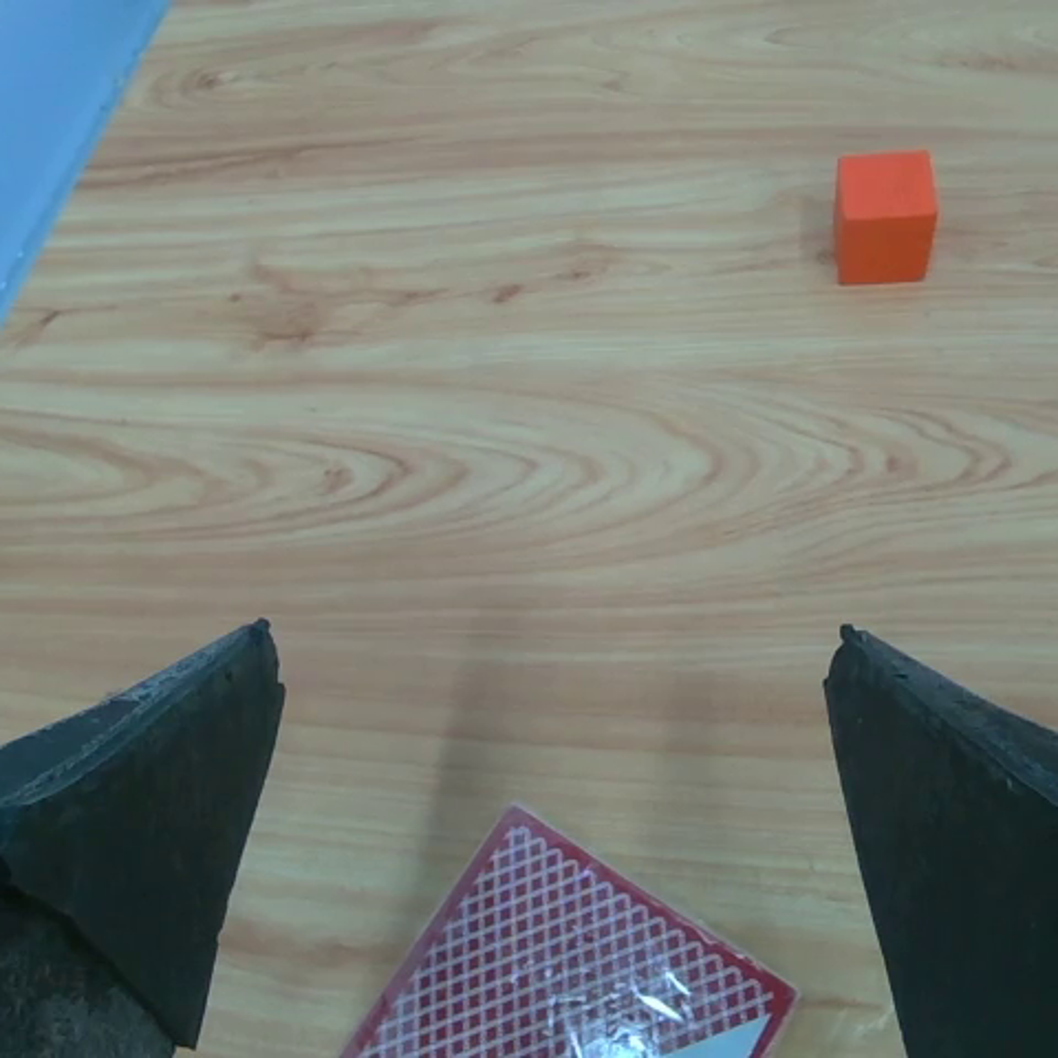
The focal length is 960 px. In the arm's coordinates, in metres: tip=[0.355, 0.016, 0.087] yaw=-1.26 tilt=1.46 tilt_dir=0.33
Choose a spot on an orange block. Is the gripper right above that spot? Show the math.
Orange block: at (887, 181)
Spot straight below the gripper: (615, 793)
Error right in the picture ≈ 0.081 m
Error up in the picture ≈ 0.150 m
Picture right, in the arm's axes = (cos(yaw), sin(yaw)) = (cos(-1.26), sin(-1.26)) = (0.306, -0.952)
Picture up, in the arm's axes = (-sin(yaw), cos(yaw)) = (0.952, 0.306)
Move = error right × picture right + error up × picture up = 0.081 × (0.306, -0.952) + 0.150 × (0.952, 0.306) = (0.168, -0.031) m
Target = tip + move = (0.355, 0.016) + (0.168, -0.031) = (0.523, -0.015) m
Distance to move = √(0.168² + (-0.031)²) = 0.171 m
Lined up (within 0.02 m)? 0.171 ≥ 0.02, so no
